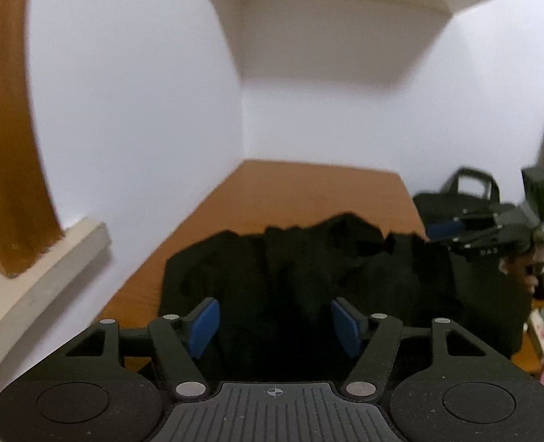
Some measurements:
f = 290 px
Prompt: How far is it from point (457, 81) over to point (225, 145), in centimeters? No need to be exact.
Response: That's roughly 59 cm.

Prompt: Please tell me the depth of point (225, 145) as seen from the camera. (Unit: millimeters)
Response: 627 mm or so.

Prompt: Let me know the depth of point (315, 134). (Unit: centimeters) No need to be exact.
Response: The depth is 69 cm.

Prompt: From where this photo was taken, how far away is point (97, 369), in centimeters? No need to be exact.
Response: About 6 cm from the camera.

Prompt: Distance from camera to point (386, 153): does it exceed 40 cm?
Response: Yep

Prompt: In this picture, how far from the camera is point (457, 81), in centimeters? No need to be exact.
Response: Estimated at 55 cm.

